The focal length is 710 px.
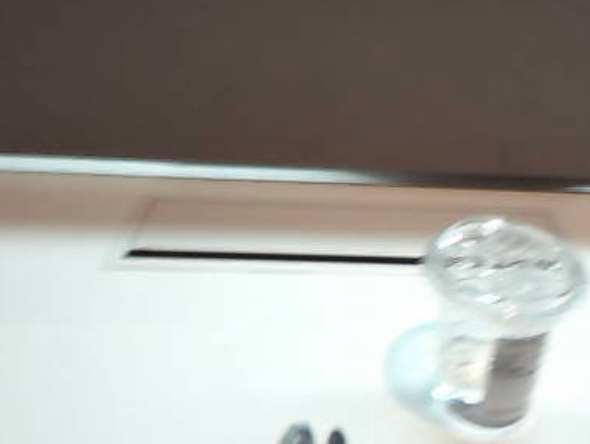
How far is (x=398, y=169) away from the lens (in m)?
0.704

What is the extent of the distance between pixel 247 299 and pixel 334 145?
0.666 feet

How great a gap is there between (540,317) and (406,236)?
0.858 ft

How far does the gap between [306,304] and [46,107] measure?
0.323 meters

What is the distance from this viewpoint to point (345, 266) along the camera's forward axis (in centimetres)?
59.7

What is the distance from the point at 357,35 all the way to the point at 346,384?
31.2cm

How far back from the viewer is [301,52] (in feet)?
2.102

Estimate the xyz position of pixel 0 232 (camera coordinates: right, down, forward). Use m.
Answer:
(-0.245, 0.007, 0.645)

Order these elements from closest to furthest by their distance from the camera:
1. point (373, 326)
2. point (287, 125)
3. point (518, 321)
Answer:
point (518, 321), point (373, 326), point (287, 125)

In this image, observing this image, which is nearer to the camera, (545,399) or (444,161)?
(545,399)

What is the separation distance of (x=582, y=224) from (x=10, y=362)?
0.488 meters

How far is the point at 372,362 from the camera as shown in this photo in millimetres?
497

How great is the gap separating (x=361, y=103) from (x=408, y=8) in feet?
0.331

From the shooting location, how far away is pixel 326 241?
631 mm

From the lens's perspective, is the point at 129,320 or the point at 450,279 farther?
the point at 129,320

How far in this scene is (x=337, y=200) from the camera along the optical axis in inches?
27.29

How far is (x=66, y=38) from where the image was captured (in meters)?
0.653

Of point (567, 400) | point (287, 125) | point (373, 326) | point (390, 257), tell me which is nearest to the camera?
point (567, 400)

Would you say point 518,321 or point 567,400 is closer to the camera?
point 518,321

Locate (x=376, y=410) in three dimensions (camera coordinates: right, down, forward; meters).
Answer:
(0.052, 0.119, 0.459)

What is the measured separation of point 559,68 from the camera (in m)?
0.628

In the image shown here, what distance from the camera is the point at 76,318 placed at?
544 mm

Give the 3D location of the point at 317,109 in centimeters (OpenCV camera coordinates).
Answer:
(2.0, -10.6, 67.3)
